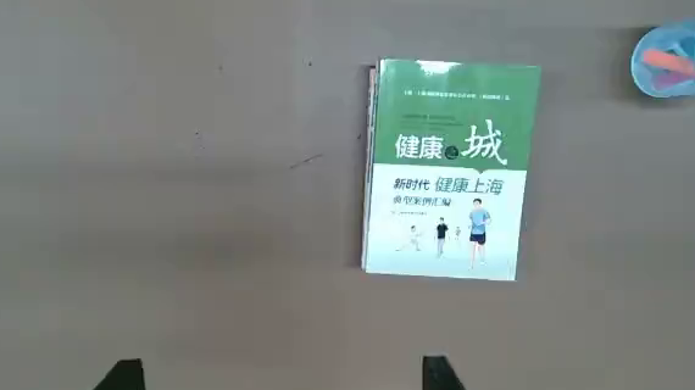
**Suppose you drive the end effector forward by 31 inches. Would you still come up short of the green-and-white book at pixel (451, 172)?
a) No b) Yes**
a) No

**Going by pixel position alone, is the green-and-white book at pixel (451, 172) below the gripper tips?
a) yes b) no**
b) no

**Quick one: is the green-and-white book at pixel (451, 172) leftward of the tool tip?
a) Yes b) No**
b) No

